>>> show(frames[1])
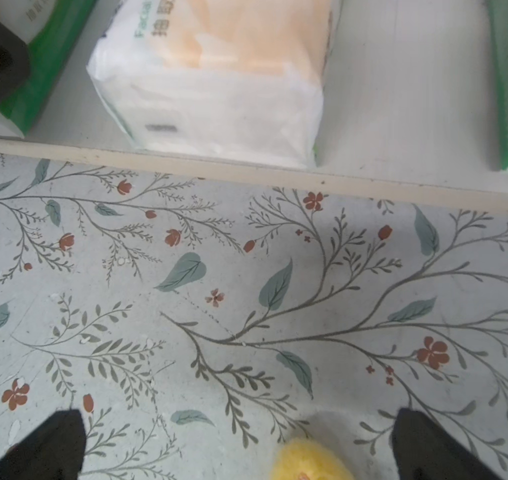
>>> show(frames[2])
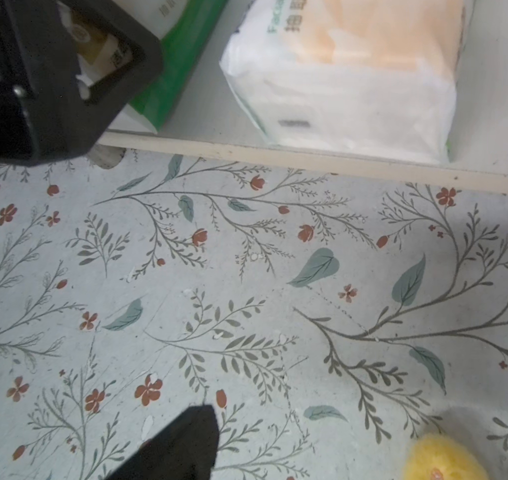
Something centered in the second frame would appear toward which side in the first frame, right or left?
Left
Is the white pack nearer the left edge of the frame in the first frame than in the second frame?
Yes
